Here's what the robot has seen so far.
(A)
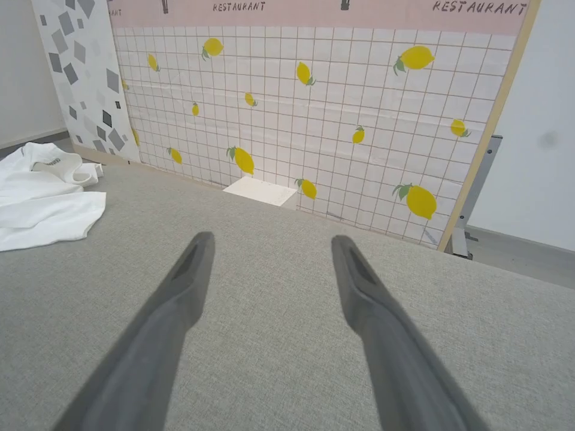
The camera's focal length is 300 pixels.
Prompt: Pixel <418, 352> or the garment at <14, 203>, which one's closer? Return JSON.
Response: {"result": "pixel <418, 352>"}

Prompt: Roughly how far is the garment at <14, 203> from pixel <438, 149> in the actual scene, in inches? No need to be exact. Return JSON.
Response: {"result_in": 34}

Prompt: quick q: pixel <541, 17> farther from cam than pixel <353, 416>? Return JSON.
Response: {"result": true}

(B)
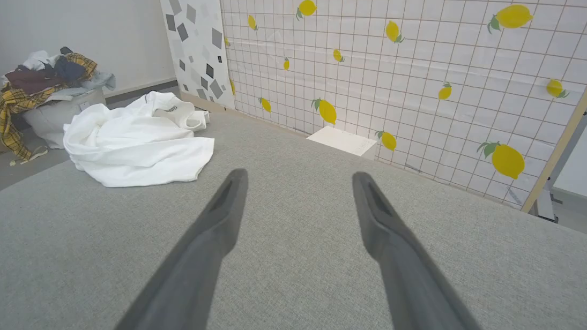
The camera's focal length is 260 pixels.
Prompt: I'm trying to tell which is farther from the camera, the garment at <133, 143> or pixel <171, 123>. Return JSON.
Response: {"result": "pixel <171, 123>"}

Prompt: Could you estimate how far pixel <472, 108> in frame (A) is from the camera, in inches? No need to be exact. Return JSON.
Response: {"result_in": 28}

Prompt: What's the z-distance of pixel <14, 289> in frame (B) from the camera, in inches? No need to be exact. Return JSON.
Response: {"result_in": 10}

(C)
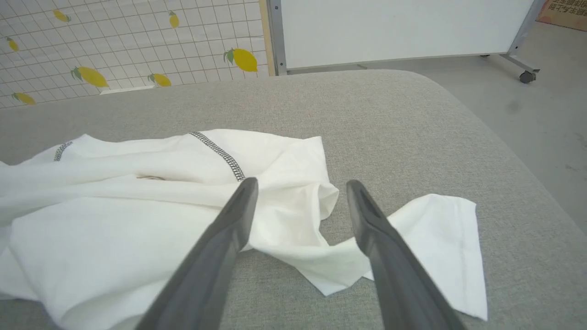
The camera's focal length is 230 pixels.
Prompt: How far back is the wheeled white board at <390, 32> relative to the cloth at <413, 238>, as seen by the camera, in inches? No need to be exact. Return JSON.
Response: {"result_in": 32}

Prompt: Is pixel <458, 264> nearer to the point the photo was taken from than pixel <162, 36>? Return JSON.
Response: {"result": true}

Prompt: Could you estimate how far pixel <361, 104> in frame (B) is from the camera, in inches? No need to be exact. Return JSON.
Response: {"result_in": 37}

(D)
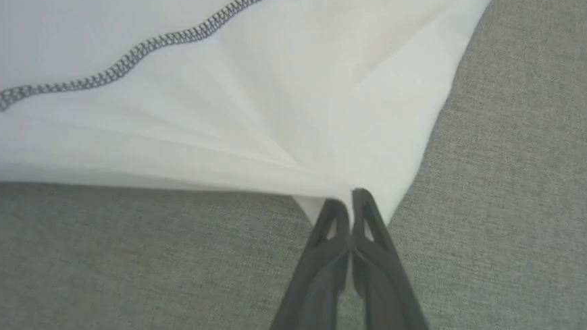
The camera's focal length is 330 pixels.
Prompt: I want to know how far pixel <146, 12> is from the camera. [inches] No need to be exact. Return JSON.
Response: {"result_in": 7}

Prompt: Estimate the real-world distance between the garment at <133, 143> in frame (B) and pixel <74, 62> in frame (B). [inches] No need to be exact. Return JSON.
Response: {"result_in": 46}

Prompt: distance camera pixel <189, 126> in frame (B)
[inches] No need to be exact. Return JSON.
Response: {"result_in": 20}

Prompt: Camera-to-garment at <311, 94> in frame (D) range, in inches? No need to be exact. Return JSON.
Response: {"result_in": 6}

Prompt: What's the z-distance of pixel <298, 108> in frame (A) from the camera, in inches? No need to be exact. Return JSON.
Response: {"result_in": 35}

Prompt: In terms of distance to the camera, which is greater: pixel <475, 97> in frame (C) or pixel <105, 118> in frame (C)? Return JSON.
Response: {"result": "pixel <475, 97> in frame (C)"}

